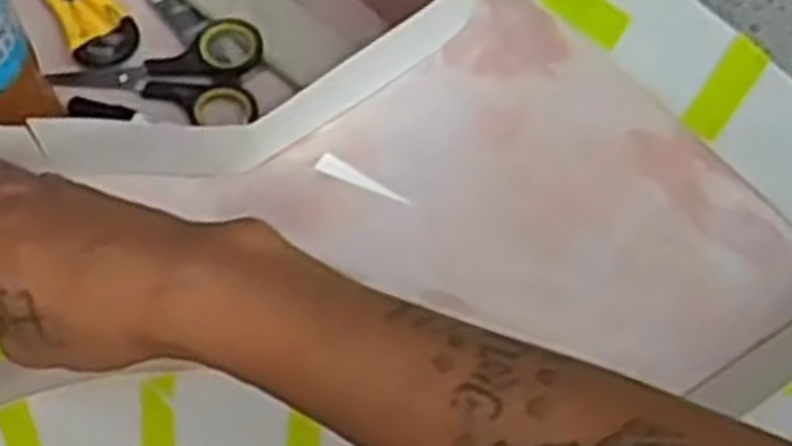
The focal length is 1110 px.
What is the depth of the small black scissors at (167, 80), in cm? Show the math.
Opposite edges: (50, 79), (266, 66)
True size across the view ≈ 11.7 cm
Apparent size = √((266 − 50)² + (79 − 66)²) = 216 px
Distance from the camera = focal length × true size / apparent size = 1110 × 11.7 / 216 = 60.1 cm
